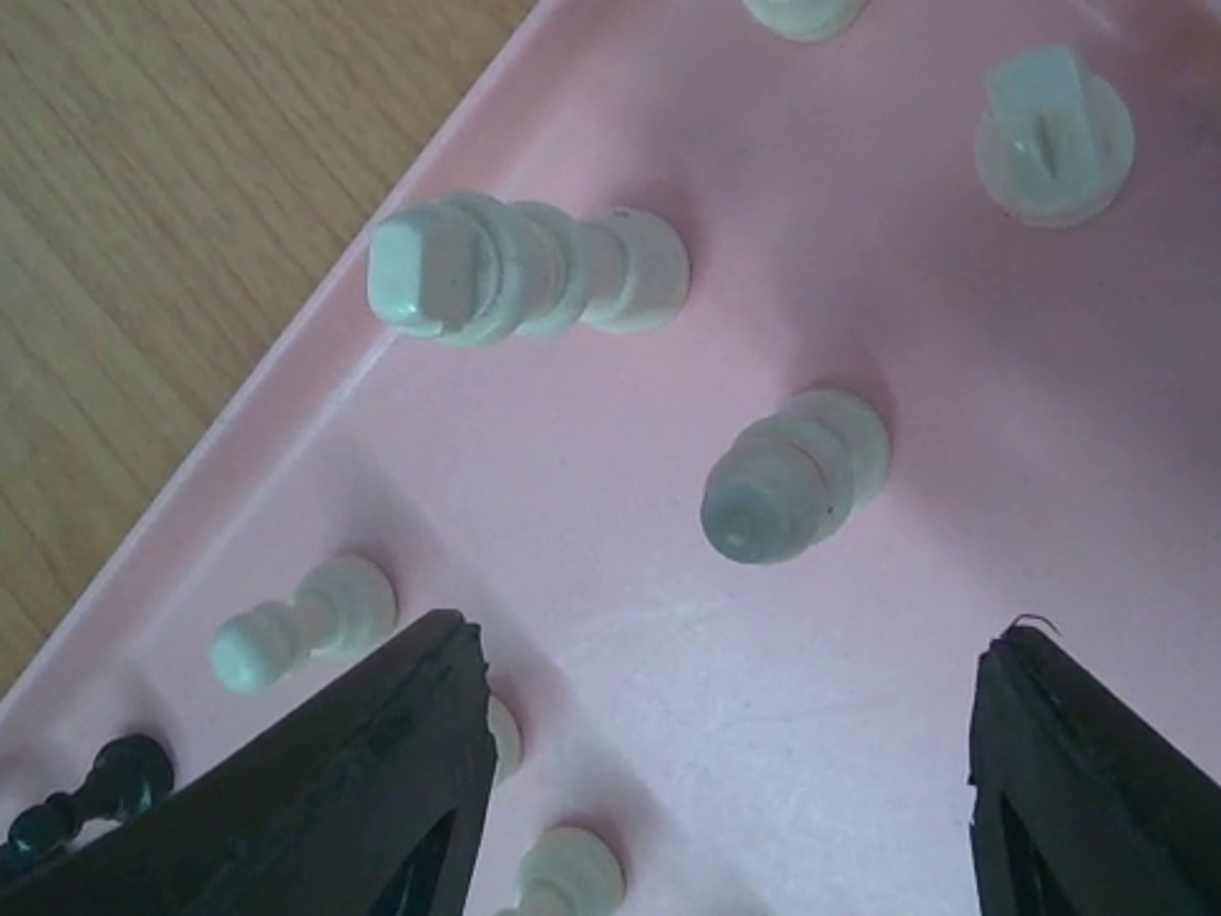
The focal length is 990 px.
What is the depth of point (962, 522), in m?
0.131
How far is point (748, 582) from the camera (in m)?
0.142
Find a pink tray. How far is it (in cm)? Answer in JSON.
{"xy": [1088, 388], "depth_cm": 12.5}
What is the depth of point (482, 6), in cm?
15.3
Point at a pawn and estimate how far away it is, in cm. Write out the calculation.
Position in the image: (338, 615)
Opposite edges: (214, 672), (388, 585)
Span in the image = √((388 - 214)² + (672 - 585)²) = 195 px
True span ≈ 2.8 cm
Depth = focal length × true span / span in the image = 990 × 2.8 / 195 = 14.2 cm
